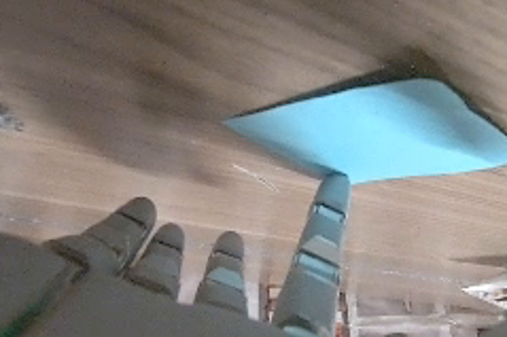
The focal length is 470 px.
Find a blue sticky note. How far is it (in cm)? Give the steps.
Position in the image: (395, 130)
Endpoints: (257, 143), (487, 120)
Span in the image = sqrt((487 - 257)**2 + (143 - 120)**2) = 231 px
Actual span ~ 7.5 cm
Depth = focal length * actual span / span in the image = 470 * 7.5 / 231 = 15.3 cm
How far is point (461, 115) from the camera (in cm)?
13.3
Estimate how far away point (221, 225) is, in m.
0.32
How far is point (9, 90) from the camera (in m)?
0.15
